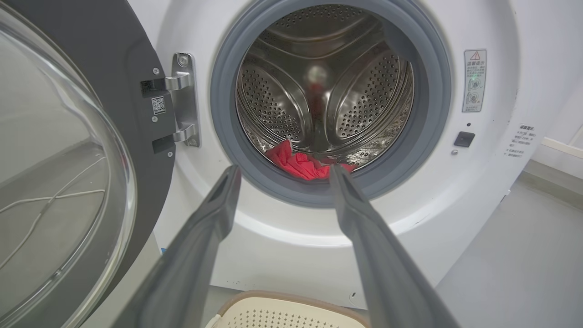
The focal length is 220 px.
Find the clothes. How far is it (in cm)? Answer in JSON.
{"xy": [298, 164], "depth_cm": 43.4}
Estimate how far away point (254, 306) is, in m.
0.438
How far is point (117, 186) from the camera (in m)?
0.211
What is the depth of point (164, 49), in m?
0.295
